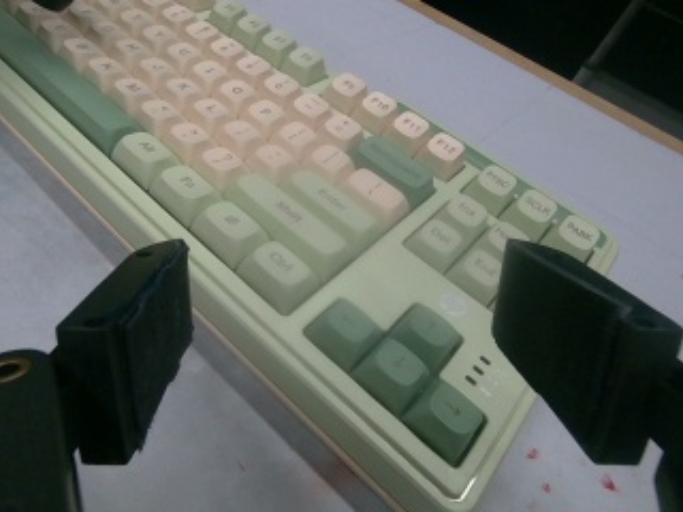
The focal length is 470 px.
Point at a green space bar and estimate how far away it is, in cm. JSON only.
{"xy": [73, 94], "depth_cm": 18.5}
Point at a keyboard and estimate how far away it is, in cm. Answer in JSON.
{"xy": [233, 148], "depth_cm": 18.8}
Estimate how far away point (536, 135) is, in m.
0.324
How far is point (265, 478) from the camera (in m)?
0.133
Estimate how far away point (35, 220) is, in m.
0.174
